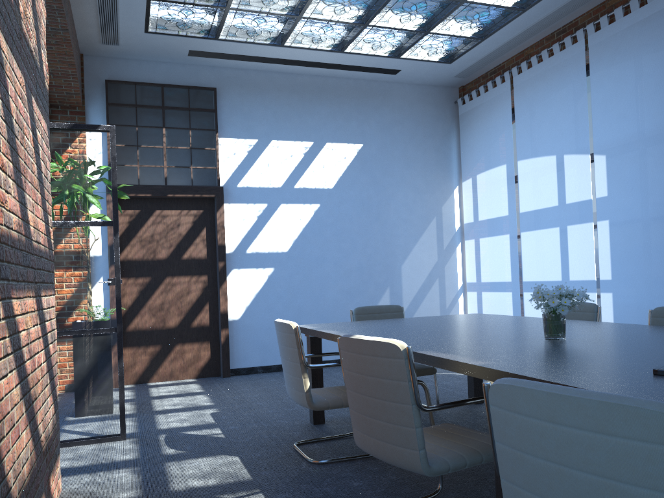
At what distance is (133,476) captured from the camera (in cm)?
360

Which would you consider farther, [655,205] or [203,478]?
[655,205]

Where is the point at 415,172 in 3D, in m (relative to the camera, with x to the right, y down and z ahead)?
(1.22, -1.44, 8.37)

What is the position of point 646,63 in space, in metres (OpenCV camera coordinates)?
(2.99, -1.98, 5.46)

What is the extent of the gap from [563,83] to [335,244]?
342 centimetres

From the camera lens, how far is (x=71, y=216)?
14.5ft

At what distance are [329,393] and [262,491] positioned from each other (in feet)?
2.85

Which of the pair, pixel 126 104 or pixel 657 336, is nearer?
pixel 657 336

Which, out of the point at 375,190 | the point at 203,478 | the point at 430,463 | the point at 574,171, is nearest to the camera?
the point at 430,463

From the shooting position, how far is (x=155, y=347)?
714 centimetres

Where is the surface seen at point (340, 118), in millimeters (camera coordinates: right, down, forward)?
(122, -2138, 7999)

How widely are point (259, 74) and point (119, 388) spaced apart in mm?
4778

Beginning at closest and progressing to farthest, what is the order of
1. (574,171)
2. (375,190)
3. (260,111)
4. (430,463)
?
(430,463)
(574,171)
(260,111)
(375,190)

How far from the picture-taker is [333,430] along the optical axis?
4495 millimetres

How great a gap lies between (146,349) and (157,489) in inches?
157

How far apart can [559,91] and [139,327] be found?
5705mm

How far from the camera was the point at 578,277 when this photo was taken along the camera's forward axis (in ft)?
20.9

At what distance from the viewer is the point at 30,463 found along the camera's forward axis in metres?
2.40

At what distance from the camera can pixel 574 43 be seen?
646 centimetres

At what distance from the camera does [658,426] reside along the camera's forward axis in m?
1.07

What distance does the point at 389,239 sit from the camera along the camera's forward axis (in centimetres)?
820

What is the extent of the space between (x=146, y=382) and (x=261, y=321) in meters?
1.61

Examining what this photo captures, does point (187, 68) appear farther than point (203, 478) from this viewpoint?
Yes
